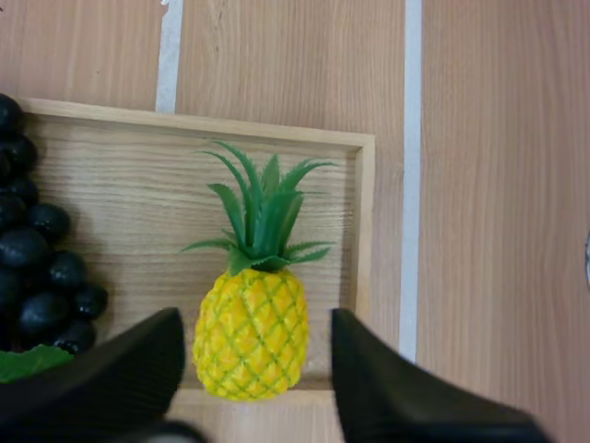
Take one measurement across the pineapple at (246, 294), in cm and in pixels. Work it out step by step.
Real size ≈ 12.5 cm
Edges: (224, 397), (277, 156)
Apparent size = sqrt((277 - 224)^2 + (397 - 156)^2) = 247 px
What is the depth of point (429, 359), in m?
0.24
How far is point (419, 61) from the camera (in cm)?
24.9
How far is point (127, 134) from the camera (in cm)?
21.2
